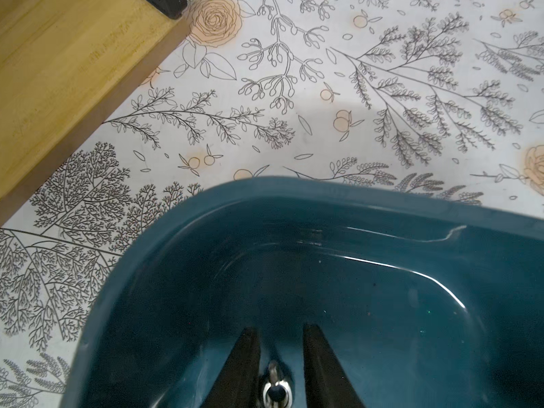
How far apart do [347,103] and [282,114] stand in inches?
1.55

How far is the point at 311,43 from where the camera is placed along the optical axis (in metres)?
0.14

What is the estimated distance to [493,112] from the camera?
0.13m

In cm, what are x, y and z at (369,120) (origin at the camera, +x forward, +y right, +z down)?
(13.2, 5.7, -4.5)

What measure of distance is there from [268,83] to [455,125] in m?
0.11

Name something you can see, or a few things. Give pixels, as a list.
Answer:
- wing nut (277,390)

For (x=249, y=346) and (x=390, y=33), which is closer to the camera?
(x=249, y=346)

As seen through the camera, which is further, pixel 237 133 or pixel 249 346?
pixel 237 133

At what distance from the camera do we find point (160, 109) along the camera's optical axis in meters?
0.14

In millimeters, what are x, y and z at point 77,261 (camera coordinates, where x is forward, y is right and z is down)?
(125, -105, 29)

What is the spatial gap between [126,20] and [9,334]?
17.2 centimetres

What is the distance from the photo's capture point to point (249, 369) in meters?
0.07

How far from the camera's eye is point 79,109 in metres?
0.13

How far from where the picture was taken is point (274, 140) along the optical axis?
0.13m

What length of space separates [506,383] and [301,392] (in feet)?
0.31

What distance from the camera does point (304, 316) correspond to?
4.51 inches

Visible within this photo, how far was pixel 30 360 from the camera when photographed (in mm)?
118

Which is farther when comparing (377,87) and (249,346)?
(377,87)
